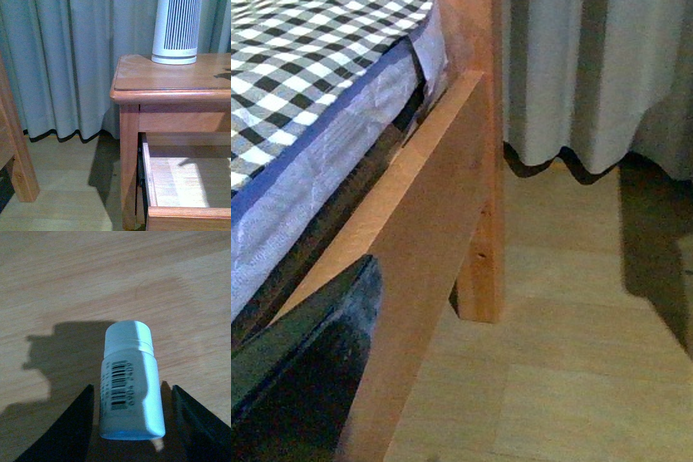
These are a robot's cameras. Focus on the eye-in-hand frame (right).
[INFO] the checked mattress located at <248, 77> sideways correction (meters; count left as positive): +0.157
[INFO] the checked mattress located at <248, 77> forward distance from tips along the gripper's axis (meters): 0.170
